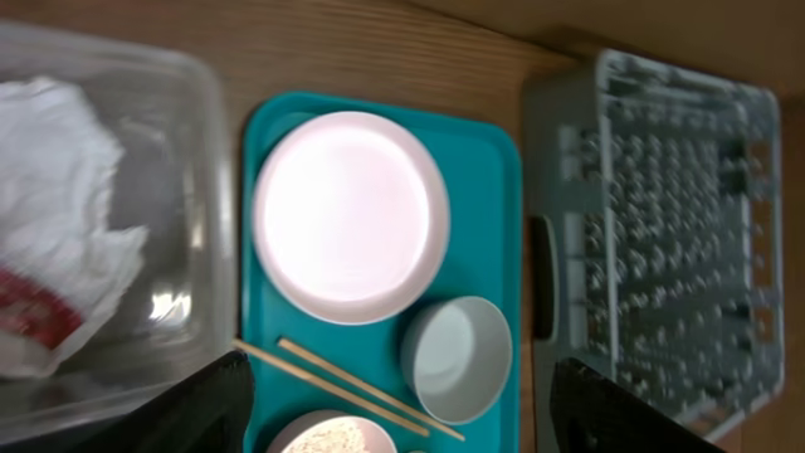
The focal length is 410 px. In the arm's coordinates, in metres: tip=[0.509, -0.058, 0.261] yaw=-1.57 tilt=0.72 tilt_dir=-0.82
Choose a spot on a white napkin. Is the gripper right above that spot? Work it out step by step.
White napkin: at (63, 251)
Going straight down, the gripper lands at: (220, 274)
Error right in the picture ≈ -0.093 m
Error up in the picture ≈ 0.020 m
Picture right, in the arm's axes = (cos(yaw), sin(yaw)) = (cos(-1.57), sin(-1.57)) = (0.001, -1.000)
Picture up, in the arm's axes = (-sin(yaw), cos(yaw)) = (1.000, 0.001)
Move = error right × picture right + error up × picture up = -0.093 × (0.001, -1.000) + 0.020 × (1.000, 0.001) = (0.020, 0.093) m
Goal = tip + move = (0.509, -0.058) + (0.020, 0.093) = (0.529, 0.035) m
Length of the move = √(0.020² + 0.093²) = 0.095 m
Lined up (within 0.02 m)? 0.095 ≥ 0.02, so no
